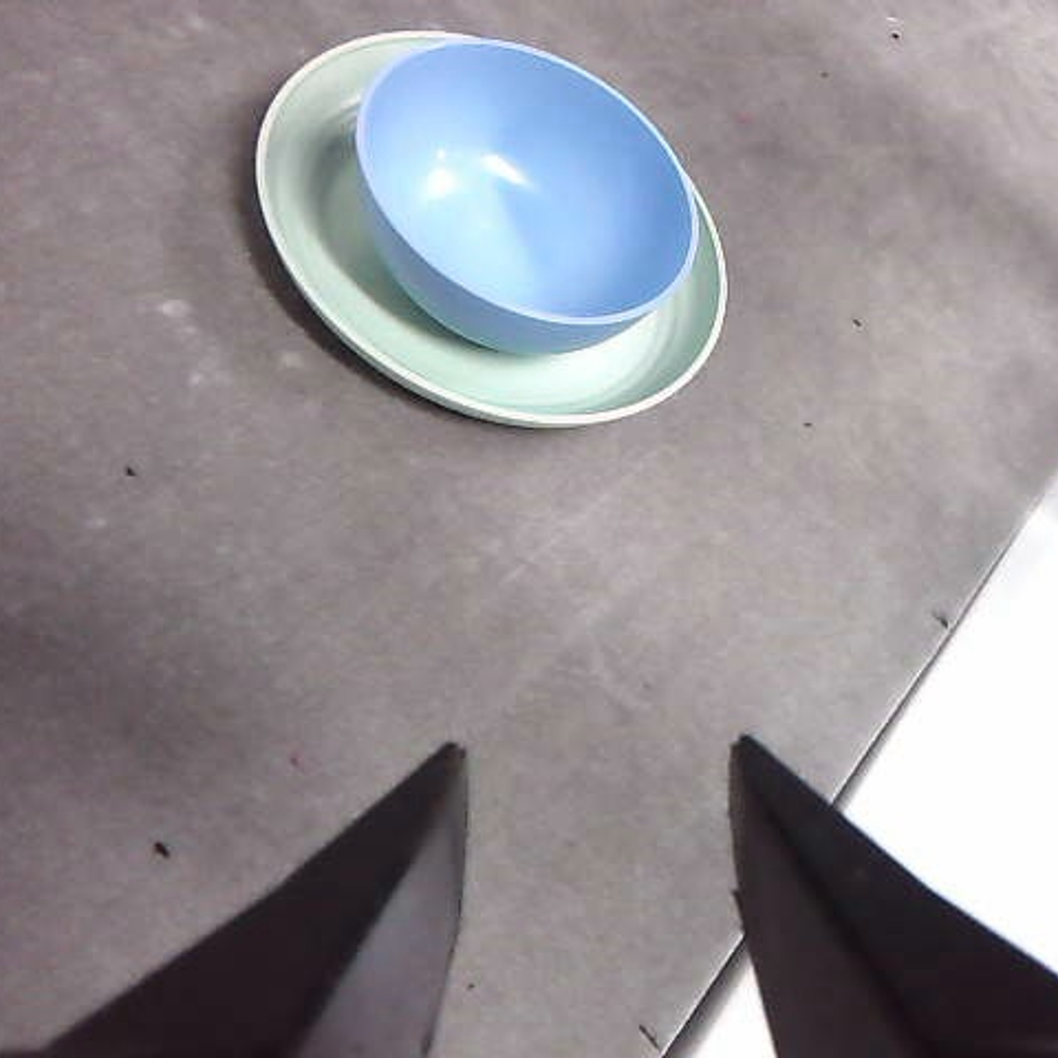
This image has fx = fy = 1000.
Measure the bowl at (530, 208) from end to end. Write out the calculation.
Real size ≈ 13.5 cm
Edges: (424, 51), (612, 333)
Size in pixels = √((612 − 424)² + (333 − 51)²) = 339 px
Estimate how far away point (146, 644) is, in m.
0.308
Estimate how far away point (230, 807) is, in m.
0.299
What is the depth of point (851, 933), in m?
0.079
